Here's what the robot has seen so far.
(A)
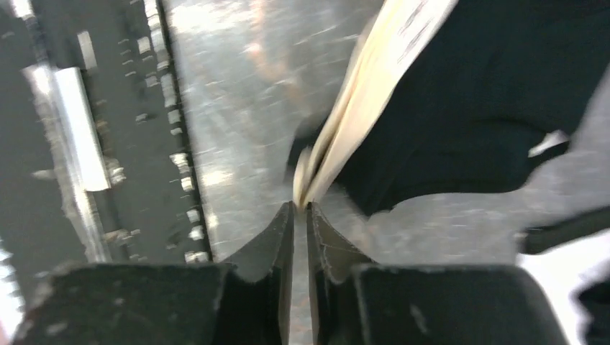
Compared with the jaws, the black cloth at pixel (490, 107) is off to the right.
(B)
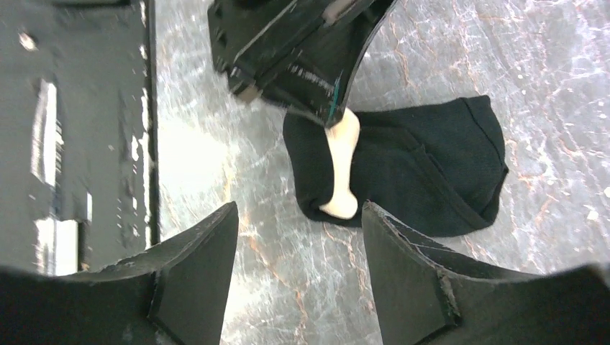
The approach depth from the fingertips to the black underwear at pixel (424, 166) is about five centimetres.
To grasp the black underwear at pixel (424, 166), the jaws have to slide right.
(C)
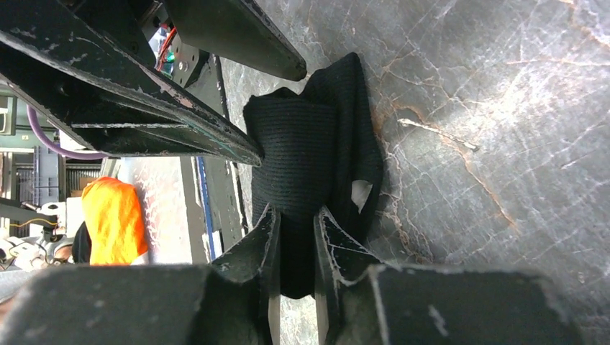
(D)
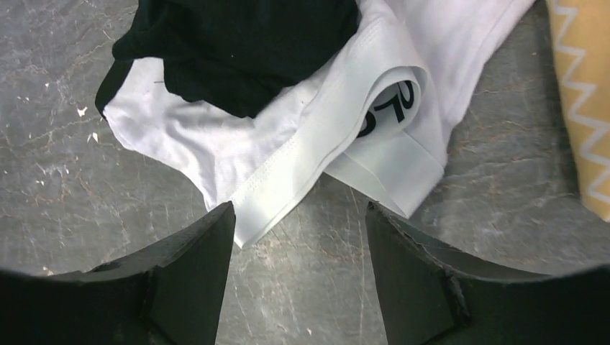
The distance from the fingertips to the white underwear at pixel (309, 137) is five centimetres.
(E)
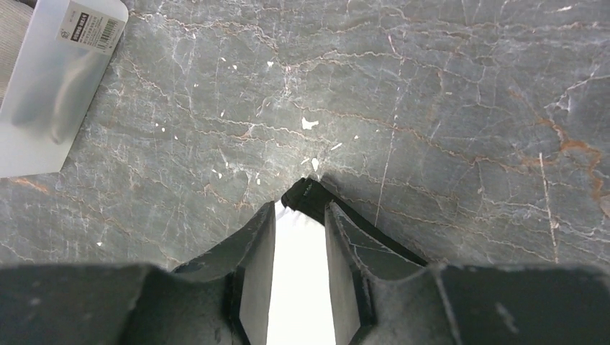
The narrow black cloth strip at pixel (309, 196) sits four centimetres from the gripper's fingertips.
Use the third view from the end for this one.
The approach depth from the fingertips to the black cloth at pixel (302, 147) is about one centimetre.
